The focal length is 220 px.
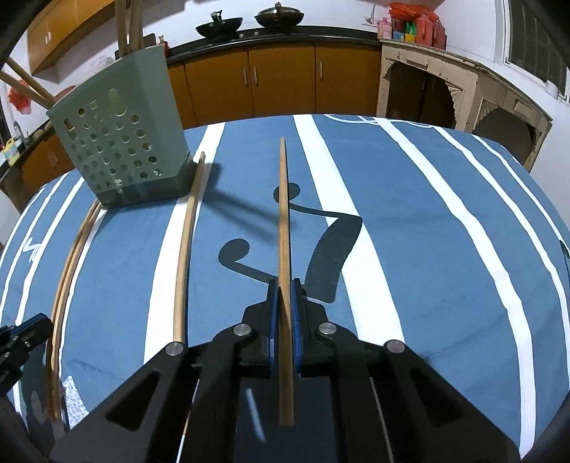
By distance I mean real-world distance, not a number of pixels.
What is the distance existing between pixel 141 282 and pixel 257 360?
0.124 meters

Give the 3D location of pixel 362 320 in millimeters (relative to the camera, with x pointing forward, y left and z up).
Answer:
(116, -45, -52)

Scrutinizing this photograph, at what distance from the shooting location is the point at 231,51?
2.934ft

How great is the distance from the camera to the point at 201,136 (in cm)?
28.2

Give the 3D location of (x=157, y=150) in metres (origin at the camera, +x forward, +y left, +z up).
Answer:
(0.157, 0.109, 0.069)

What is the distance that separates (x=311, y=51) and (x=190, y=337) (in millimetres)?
1379

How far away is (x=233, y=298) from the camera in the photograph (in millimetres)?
130

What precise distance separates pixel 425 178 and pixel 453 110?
1.755m

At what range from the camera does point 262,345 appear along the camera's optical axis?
0.069 m

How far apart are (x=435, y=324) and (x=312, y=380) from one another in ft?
0.277

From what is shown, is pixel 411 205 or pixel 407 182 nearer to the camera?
pixel 411 205

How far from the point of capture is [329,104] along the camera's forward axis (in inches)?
47.79

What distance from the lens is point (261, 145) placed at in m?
0.249

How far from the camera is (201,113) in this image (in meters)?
1.173

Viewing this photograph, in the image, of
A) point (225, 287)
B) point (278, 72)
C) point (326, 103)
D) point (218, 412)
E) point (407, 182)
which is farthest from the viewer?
point (326, 103)

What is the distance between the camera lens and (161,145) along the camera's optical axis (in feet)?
0.507

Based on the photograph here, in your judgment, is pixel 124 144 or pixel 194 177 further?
pixel 194 177

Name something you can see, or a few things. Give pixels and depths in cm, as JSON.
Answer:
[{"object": "single chopstick", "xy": [283, 214], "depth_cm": 16.9}]
